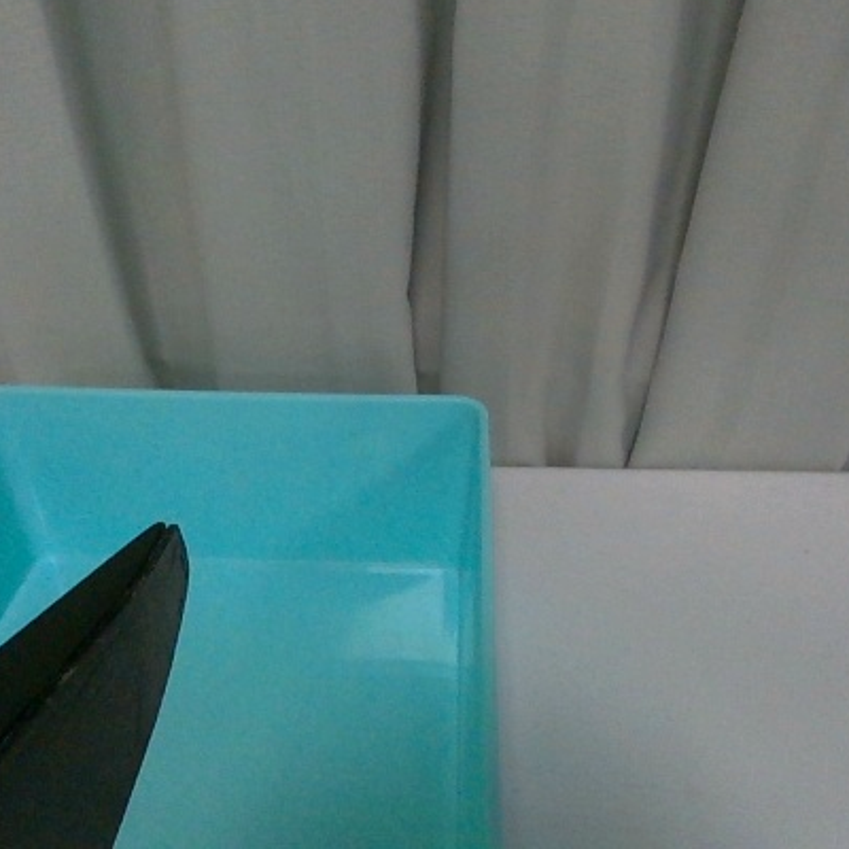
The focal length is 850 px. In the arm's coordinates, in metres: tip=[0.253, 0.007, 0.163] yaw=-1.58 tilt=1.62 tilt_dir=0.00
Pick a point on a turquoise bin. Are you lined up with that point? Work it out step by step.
Turquoise bin: pixel (325, 720)
Spot straight below the gripper: below the image
Gap right in the image ≈ -0.052 m
Gap up in the image ≈ 0.169 m
Image right, in the arm's axes = (cos(yaw), sin(yaw)) = (cos(-1.58), sin(-1.58)) = (-0.009, -1.000)
Image up, in the arm's axes = (-sin(yaw), cos(yaw)) = (1.000, -0.009)
Move = gap right · image right + gap up · image up = -0.052 · (-0.009, -1.000) + 0.169 · (1.000, -0.009) = (0.169, 0.050) m
Target = tip + move = (0.253, 0.007) + (0.169, 0.050) = (0.422, 0.057) m
Length of the move = √(0.169² + 0.050²) = 0.176 m
Lined up (within 0.02 m)? 0.176 ≥ 0.02, so no
